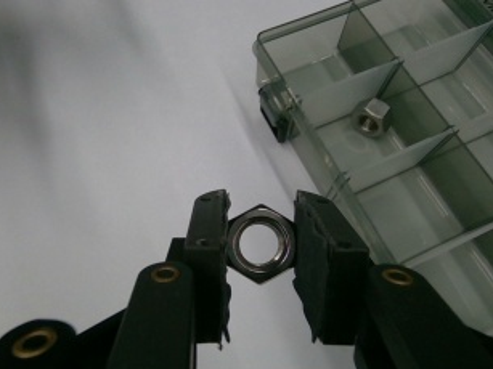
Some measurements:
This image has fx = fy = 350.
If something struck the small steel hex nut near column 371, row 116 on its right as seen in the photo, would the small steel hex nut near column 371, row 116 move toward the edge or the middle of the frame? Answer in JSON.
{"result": "the middle"}
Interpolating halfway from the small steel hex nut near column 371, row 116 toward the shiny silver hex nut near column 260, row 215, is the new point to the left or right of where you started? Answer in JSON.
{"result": "left"}
